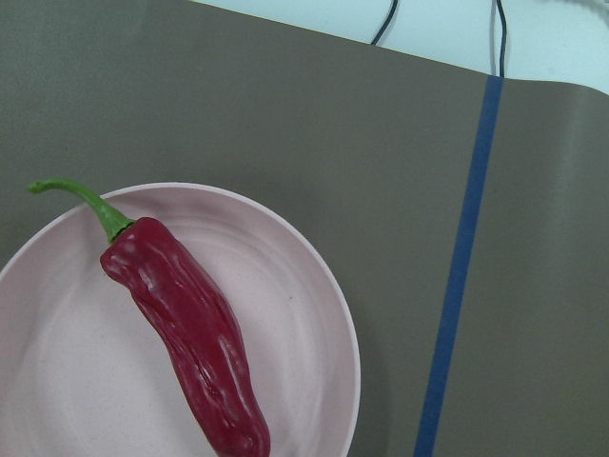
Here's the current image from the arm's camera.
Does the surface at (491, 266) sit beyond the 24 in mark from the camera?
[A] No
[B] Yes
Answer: A
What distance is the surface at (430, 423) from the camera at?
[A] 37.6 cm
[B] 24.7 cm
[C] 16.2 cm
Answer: B
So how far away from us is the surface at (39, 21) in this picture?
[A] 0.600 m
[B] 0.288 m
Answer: B
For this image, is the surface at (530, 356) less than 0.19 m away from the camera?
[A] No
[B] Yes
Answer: A
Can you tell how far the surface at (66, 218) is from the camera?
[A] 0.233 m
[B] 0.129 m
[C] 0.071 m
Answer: A
